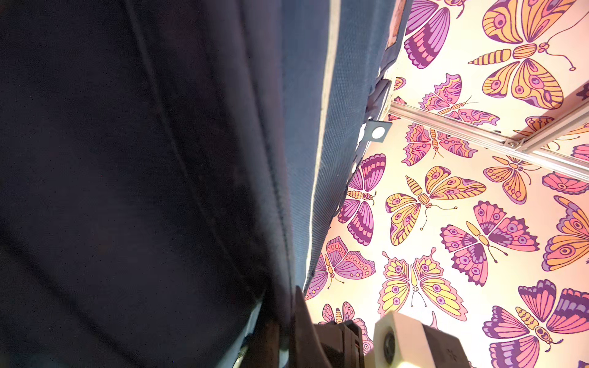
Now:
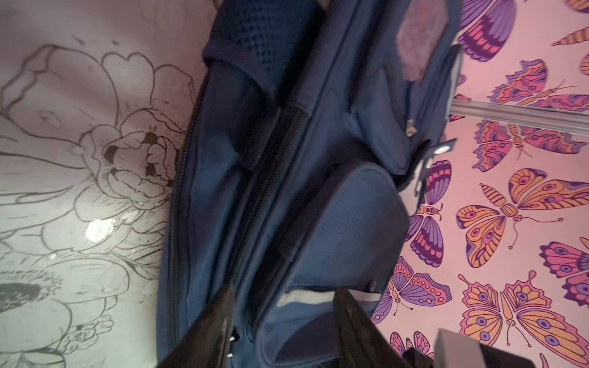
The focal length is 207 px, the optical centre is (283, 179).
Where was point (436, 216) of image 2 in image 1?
[370, 202]
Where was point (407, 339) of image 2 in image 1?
[336, 309]
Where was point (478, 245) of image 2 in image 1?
[399, 227]
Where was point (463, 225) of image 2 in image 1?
[390, 210]
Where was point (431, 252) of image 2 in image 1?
[363, 233]
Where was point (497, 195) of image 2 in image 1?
[417, 186]
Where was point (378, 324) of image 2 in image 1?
[314, 298]
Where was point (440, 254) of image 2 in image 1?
[370, 234]
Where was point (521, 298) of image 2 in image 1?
[424, 269]
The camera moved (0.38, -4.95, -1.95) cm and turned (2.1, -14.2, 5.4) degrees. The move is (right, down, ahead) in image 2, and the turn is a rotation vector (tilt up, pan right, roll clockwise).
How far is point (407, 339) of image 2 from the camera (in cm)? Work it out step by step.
Same point in image 1: (336, 309)
Lens distortion: small, but non-square pixels can throw off triangulation
Depth ~ 65.1 cm
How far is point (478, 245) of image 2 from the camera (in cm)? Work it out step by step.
Same point in image 1: (399, 227)
Lens distortion: small
With the camera's turn undone = (399, 227) rotated by (-2.1, 14.2, -5.4) degrees = (487, 230)
Disparity in y = 230 - 245 = -15 px
Pixels from centre = 230 - 179 = 51 px
Depth = (focal length * move down - pixels from centre * move ahead) / disparity = (207 * (-4.95) - 51 * (-1.95)) / (-15) = (-1024.65 - (-99.45)) / (-15) = -925.2 / (-15) = 61.7 cm
